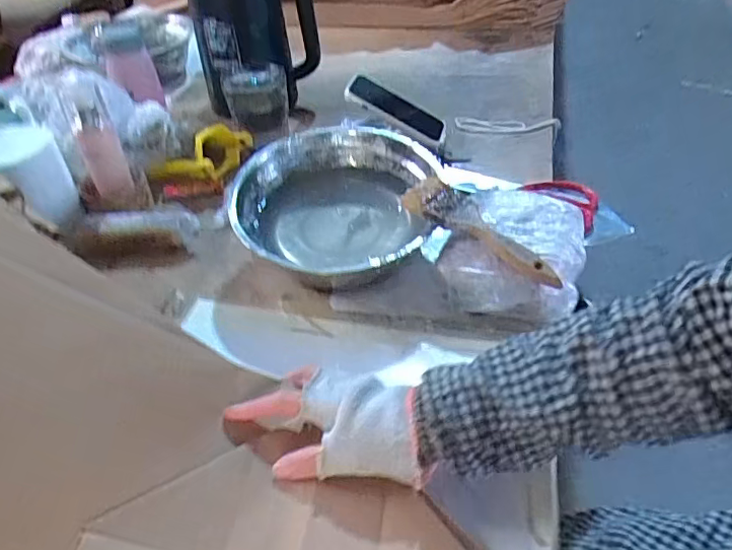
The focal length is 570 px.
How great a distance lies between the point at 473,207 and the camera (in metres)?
0.576

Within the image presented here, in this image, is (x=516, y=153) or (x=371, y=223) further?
(x=516, y=153)

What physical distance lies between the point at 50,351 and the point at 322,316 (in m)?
0.254

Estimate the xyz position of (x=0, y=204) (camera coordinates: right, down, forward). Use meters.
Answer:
(-0.288, -0.056, 0.447)

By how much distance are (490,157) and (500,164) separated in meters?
0.020

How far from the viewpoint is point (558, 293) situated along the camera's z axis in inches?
20.80

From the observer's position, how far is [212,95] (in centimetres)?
102.3

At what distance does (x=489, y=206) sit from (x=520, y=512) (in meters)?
0.307

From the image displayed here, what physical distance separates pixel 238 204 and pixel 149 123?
0.905ft

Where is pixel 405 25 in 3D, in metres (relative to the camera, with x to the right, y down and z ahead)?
(0.091, -0.582, 1.327)

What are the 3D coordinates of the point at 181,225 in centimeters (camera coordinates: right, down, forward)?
(-22.5, -6.0, 69.3)

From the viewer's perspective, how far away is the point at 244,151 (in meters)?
0.836

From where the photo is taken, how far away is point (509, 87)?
101.1 centimetres

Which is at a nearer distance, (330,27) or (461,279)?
(461,279)

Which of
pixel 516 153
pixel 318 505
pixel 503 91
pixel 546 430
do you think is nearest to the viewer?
pixel 546 430

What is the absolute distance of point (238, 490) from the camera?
0.408 meters

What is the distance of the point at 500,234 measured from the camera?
0.554 metres

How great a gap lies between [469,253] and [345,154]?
9.44 inches

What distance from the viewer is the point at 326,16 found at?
1.405 m

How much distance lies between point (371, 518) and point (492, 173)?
1.722ft

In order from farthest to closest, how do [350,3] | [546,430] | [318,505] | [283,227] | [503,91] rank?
[350,3]
[503,91]
[283,227]
[318,505]
[546,430]

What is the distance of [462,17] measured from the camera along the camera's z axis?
1.218m

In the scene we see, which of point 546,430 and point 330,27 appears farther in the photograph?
point 330,27
